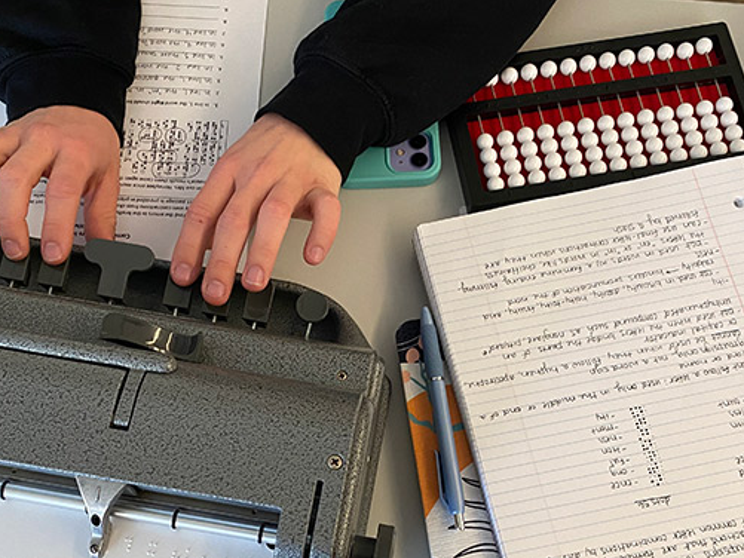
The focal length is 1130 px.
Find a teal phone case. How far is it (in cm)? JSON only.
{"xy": [386, 158], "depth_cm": 78.1}
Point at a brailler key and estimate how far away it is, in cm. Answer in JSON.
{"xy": [116, 264], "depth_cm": 66.6}
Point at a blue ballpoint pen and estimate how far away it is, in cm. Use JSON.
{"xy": [443, 419], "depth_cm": 69.6}
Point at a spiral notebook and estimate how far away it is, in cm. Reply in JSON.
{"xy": [661, 407], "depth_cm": 70.2}
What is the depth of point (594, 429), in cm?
70.0
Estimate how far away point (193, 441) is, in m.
0.58
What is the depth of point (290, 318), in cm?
67.8
